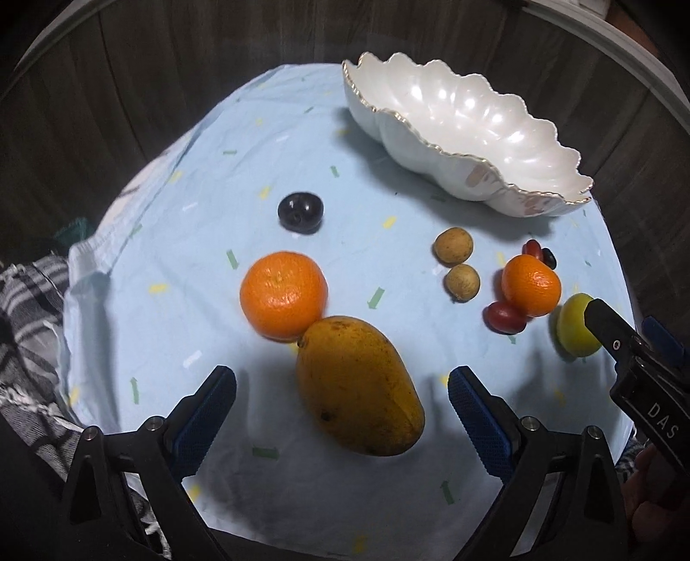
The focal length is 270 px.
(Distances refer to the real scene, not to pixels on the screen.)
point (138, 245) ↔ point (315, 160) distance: 16.3 centimeters
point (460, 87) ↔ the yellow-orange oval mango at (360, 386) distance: 39.3 centimeters
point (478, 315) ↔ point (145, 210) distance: 27.0 centimeters
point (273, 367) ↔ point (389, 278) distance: 8.8 centimeters
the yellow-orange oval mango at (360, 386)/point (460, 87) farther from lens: Point (460, 87)
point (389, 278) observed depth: 16.5 centimeters
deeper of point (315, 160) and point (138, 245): Point (315, 160)
